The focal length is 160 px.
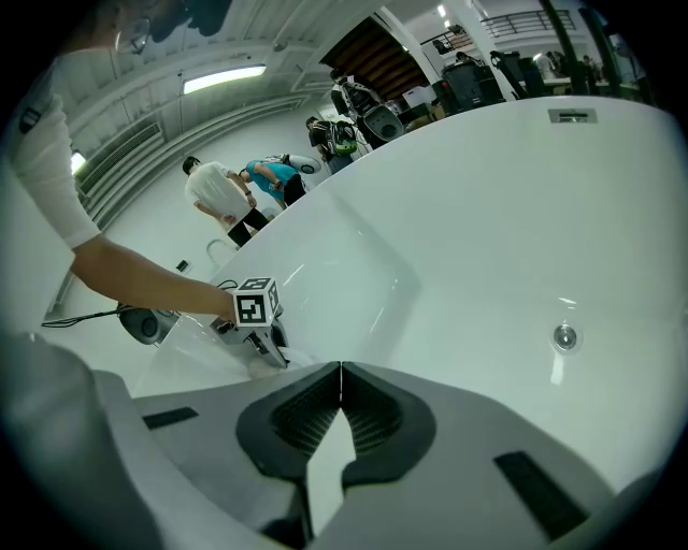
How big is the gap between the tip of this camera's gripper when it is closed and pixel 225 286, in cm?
40.4

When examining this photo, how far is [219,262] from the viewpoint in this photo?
83.09 inches

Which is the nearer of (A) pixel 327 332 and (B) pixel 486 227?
(B) pixel 486 227

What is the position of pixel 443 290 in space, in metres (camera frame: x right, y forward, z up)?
(0.313, 0.475, -0.033)

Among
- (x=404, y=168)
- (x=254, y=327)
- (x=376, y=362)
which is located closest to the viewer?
(x=254, y=327)

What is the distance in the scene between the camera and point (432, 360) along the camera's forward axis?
1.276 ft

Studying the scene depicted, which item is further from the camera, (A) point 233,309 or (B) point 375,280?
(B) point 375,280

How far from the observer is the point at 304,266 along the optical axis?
1.643 feet

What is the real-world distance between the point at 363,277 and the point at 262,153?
10.799ft

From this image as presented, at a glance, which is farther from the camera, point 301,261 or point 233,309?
point 301,261

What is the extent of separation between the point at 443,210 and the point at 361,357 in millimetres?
486

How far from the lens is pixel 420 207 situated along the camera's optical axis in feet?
1.274

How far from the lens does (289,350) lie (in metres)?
0.341

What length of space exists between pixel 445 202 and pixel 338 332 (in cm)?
48.4

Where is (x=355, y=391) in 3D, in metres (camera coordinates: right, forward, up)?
(0.006, 0.090, -0.069)

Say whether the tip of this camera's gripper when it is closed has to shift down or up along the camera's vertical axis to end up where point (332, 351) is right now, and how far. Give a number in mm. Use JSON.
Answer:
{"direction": "down", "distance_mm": 175}

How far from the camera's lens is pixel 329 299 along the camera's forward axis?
0.527 metres

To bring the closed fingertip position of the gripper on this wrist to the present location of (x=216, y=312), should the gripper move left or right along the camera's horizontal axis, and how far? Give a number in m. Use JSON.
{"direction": "left", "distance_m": 0.245}

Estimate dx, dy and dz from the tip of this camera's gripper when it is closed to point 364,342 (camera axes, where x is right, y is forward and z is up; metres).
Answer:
(0.072, 0.414, -0.153)

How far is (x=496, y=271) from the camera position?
333mm

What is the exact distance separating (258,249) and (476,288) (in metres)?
0.636

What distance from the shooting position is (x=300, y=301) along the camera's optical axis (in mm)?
481

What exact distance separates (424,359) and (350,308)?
0.277 meters

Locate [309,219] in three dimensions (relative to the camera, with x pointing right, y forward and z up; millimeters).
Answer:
(-123, 528, 206)

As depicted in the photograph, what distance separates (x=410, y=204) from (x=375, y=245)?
0.194m

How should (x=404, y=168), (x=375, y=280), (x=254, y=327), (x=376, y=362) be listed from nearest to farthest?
1. (x=254, y=327)
2. (x=404, y=168)
3. (x=376, y=362)
4. (x=375, y=280)

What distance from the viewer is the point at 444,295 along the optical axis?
474 mm
